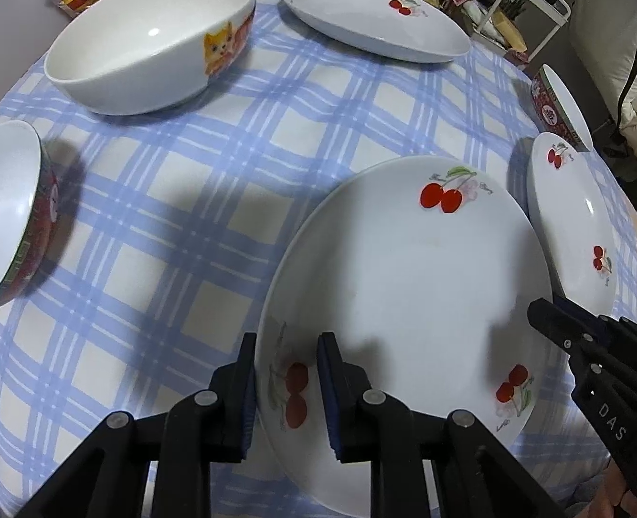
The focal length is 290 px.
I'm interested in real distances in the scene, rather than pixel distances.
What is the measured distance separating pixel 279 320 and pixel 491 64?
389 millimetres

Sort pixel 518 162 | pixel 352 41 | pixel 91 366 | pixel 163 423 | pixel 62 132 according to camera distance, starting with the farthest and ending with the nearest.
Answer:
pixel 518 162, pixel 352 41, pixel 62 132, pixel 91 366, pixel 163 423

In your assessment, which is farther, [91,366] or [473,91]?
[473,91]

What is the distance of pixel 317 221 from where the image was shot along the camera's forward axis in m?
0.12

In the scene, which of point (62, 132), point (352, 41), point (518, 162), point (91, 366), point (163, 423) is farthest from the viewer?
point (518, 162)

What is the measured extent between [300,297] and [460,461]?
9.2 cm

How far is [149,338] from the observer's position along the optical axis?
12.6cm

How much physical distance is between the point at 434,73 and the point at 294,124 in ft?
0.50

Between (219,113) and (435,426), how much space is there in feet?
0.62

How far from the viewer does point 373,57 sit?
0.656ft

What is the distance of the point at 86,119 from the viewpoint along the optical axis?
0.14m

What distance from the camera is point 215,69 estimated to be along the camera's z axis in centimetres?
12.6

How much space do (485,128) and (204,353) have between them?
0.895 feet

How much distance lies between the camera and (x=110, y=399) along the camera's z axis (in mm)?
111

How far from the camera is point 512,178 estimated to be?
0.664 ft

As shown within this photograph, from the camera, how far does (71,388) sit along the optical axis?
0.10m

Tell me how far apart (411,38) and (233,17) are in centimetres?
21.3

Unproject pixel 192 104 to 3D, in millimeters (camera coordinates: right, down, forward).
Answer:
(-78, -99, 157)

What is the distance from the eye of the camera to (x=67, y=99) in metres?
0.14

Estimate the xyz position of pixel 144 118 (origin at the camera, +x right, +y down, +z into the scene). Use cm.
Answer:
(-10.8, -9.0, 14.8)

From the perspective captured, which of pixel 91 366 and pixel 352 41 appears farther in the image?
pixel 352 41

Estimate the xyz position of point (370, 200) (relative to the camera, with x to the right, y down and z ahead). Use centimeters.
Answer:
(2.5, -2.8, 13.7)
